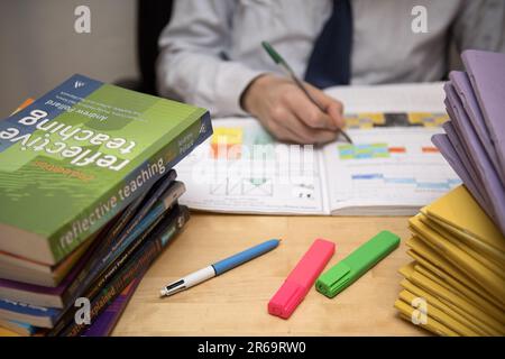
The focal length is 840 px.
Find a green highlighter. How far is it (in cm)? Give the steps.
Location: (356, 264)
Edges: (318, 291), (395, 235)
Span in pixels = √((395 − 318)² + (291 − 235)²) = 95 px
Physical span ≈ 10.0 cm
Distance from the camera = focal length × physical span ÷ span in pixels = 840 × 10.0 ÷ 95 = 88.4 cm
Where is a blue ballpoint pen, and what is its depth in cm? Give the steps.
Location: (219, 267)
Edges: (161, 294), (279, 240)
Span in pixels = √((279 − 161)² + (294 − 240)²) = 130 px
Physical span ≈ 13.8 cm
Distance from the camera = focal length × physical span ÷ span in pixels = 840 × 13.8 ÷ 130 = 89.2 cm
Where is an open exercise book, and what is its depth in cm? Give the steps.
Location: (333, 166)
Edges: (181, 180), (432, 144)
Span in pixels = √((432 − 181)² + (180 − 144)²) = 254 px
Physical span ≈ 31.3 cm
Distance from the camera = focal length × physical span ÷ span in pixels = 840 × 31.3 ÷ 254 = 103.5 cm
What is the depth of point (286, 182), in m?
1.017
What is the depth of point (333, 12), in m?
1.280
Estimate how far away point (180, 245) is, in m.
0.935
